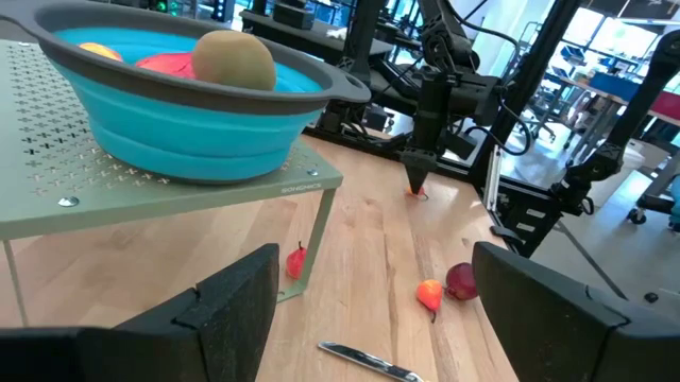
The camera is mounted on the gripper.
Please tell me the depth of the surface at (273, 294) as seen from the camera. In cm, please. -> Close to 10 cm.
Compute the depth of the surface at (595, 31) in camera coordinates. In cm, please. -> 471 cm.
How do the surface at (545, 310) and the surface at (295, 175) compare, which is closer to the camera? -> The nearer one is the surface at (545, 310).
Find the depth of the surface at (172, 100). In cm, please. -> 17 cm or so.
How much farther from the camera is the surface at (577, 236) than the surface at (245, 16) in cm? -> The surface at (577, 236) is farther by 170 cm.
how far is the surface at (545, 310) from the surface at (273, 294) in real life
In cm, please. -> Close to 7 cm.
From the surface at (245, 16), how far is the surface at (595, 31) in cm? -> Just about 546 cm.
